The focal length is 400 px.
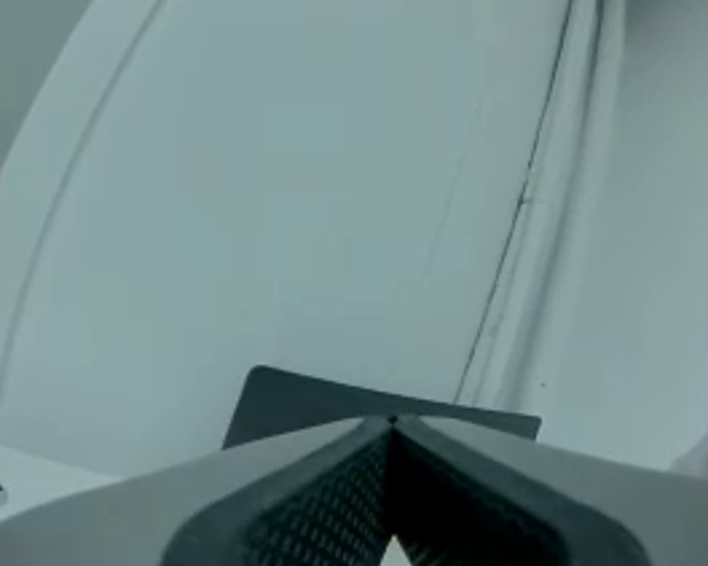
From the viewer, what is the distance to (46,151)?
532 mm

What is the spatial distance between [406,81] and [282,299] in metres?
0.568

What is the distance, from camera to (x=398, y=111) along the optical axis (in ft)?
2.839

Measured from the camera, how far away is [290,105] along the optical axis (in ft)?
2.420

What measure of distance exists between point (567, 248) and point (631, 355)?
366mm

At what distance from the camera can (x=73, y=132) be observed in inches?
21.50

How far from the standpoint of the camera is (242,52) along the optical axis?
671mm

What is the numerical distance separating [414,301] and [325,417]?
38.9cm

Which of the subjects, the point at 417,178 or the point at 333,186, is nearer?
the point at 333,186

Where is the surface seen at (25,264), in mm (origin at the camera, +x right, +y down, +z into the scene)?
(-510, -15, 545)

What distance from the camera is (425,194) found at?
0.935 meters

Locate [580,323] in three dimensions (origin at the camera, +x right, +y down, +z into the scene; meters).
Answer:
(0.677, 0.135, 1.120)

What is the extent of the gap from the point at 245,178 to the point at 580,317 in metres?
1.020

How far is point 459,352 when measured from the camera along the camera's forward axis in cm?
106.6

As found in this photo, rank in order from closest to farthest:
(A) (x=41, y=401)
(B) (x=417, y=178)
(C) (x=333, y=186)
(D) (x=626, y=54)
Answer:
(A) (x=41, y=401) → (C) (x=333, y=186) → (B) (x=417, y=178) → (D) (x=626, y=54)

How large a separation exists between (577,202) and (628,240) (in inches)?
7.77

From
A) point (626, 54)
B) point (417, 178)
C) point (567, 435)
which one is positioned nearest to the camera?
point (417, 178)

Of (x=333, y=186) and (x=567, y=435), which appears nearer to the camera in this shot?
(x=333, y=186)

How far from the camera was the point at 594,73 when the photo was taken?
1.196 m

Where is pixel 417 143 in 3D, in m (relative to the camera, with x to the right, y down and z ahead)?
(0.147, -0.328, 0.905)

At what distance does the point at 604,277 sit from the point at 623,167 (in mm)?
390

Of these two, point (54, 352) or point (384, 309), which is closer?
point (54, 352)

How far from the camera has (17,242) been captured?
534mm
